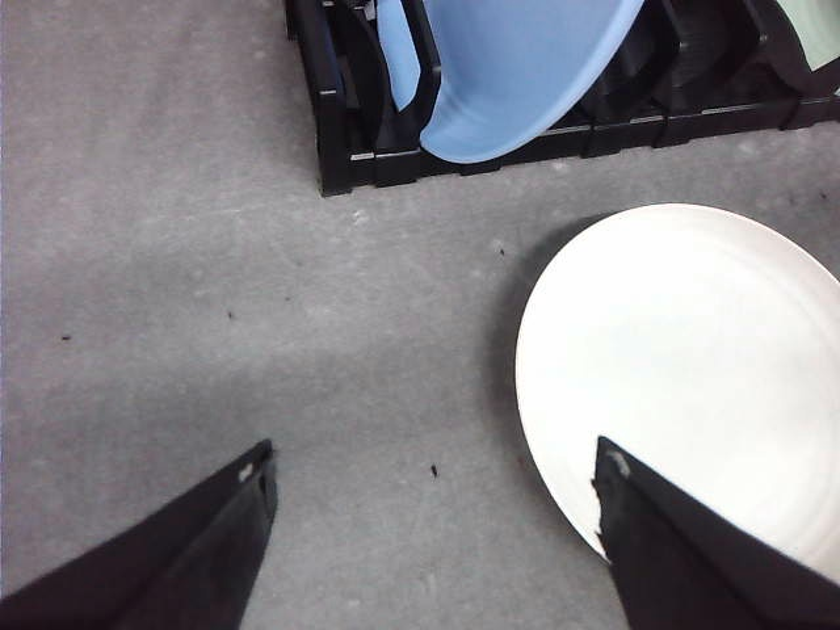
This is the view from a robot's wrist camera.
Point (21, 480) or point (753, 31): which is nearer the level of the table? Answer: Point (21, 480).
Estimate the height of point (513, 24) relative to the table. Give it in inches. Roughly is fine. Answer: 3 inches.
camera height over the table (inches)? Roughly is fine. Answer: 11 inches.
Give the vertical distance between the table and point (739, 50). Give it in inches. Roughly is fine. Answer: 2 inches.
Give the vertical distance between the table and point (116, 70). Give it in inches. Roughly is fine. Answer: 0 inches.
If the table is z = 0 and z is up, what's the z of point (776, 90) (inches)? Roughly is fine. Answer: 1 inch.
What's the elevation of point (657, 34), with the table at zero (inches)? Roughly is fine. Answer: 3 inches.
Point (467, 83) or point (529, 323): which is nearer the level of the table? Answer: Point (529, 323).
